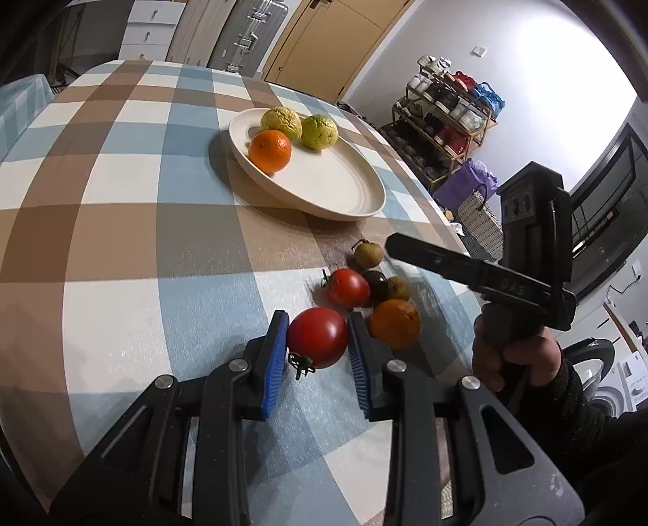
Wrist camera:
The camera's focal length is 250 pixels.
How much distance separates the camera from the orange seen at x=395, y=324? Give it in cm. about 16.7 centimeters
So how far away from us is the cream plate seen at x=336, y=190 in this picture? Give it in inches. about 11.2 inches
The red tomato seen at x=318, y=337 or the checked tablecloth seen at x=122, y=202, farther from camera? the checked tablecloth
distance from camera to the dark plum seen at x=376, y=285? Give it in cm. about 19.6 centimeters
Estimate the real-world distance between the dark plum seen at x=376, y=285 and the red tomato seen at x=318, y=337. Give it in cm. about 10.0 centimeters
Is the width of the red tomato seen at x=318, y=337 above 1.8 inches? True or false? false
